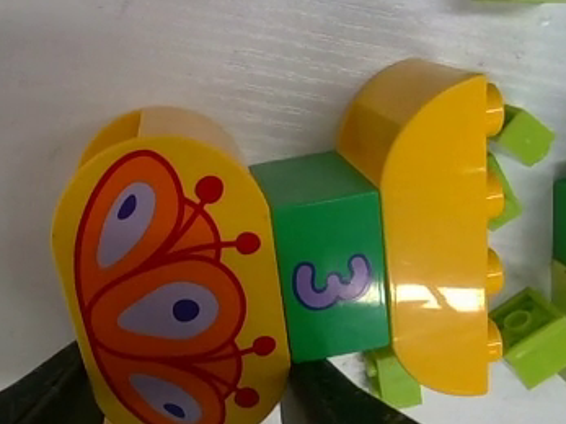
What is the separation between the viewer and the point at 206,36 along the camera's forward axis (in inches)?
5.12

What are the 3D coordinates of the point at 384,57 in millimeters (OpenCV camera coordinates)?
(20, -31, 138)

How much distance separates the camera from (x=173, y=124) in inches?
4.44

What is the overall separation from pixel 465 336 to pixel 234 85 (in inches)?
2.66

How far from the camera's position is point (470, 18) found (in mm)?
139

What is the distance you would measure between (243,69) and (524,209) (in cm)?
7.3

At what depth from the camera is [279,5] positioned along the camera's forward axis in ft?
0.430

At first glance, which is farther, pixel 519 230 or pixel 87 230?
pixel 519 230

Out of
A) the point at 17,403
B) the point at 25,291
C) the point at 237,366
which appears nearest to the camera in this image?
the point at 17,403

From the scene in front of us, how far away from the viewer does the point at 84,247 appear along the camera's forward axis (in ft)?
0.343

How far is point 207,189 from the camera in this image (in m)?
0.105

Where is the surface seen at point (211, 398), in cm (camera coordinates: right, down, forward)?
(-1.3, 3.5, 11.6)

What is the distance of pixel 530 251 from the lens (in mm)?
158

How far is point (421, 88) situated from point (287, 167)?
3.1cm

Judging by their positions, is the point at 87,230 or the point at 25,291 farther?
the point at 25,291

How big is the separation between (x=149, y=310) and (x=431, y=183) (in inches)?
2.11

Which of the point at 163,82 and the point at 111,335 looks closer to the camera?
the point at 111,335

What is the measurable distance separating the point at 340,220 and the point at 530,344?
0.214 ft

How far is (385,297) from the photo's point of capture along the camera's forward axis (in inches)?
4.68

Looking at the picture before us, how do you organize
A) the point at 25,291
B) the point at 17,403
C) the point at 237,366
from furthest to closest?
the point at 25,291 → the point at 237,366 → the point at 17,403

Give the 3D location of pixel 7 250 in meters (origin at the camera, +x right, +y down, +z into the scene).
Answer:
(-0.061, 0.008, 0.135)

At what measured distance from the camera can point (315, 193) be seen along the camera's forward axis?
4.58 inches
